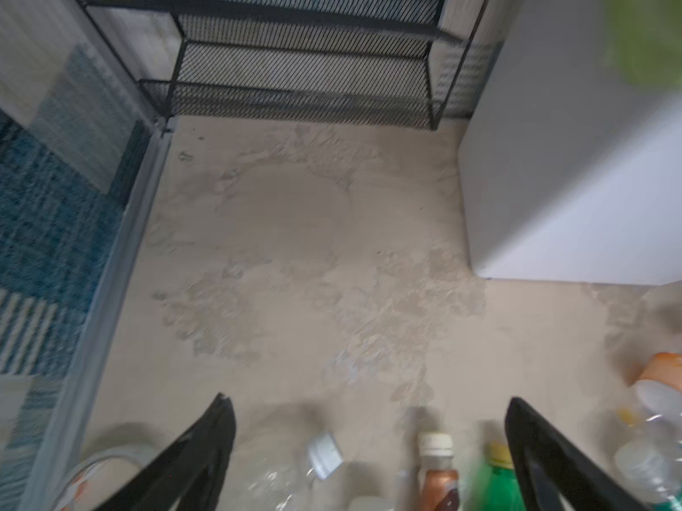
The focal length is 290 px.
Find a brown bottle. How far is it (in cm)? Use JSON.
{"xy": [438, 494], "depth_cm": 24.6}
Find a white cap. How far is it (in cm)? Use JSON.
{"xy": [322, 449], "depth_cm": 24.6}
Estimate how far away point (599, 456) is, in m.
0.299
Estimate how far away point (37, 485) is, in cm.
28.5
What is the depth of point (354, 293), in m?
0.345
